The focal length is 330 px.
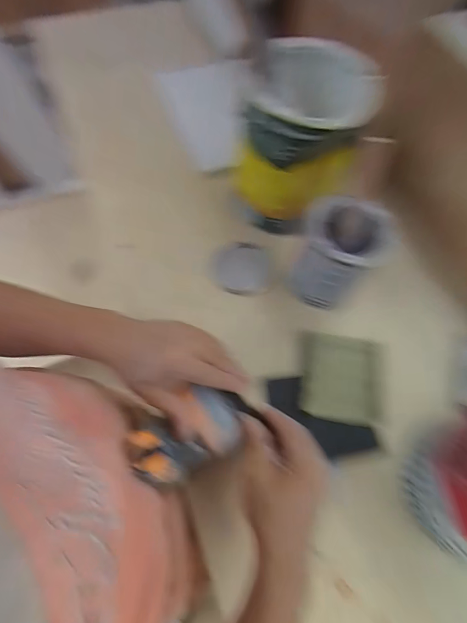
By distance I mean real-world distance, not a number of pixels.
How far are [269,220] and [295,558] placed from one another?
42.2 centimetres

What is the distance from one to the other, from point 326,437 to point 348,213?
11.14 inches

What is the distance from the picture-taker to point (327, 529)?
0.379 meters

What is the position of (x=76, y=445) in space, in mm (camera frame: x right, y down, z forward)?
(-122, 105, 259)

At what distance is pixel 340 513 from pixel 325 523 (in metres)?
0.021

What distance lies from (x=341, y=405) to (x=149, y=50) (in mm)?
767

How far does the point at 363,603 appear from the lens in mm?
360

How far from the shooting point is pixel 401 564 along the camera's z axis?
38.0 cm

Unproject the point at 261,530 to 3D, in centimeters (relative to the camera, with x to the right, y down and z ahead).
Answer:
(2.2, 17.4, 26.4)

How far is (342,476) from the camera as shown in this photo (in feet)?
1.309

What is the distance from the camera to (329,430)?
0.422 meters

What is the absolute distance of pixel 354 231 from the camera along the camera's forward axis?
1.422ft

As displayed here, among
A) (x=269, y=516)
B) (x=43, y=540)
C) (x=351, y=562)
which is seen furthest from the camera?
(x=351, y=562)

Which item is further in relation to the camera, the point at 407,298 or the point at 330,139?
the point at 407,298

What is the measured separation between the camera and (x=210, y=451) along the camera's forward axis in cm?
32.7

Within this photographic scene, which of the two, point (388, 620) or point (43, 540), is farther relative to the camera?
point (388, 620)

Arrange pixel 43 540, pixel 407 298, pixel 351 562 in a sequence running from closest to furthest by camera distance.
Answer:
pixel 43 540
pixel 351 562
pixel 407 298

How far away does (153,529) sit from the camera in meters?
0.299

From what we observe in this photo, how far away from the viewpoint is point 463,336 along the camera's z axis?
1.562ft

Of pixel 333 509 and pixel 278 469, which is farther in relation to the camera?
pixel 333 509

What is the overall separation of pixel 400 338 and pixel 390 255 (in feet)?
0.536

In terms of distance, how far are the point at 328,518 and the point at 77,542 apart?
0.981 ft

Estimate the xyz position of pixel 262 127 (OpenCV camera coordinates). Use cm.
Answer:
(3.5, -21.7, 39.0)
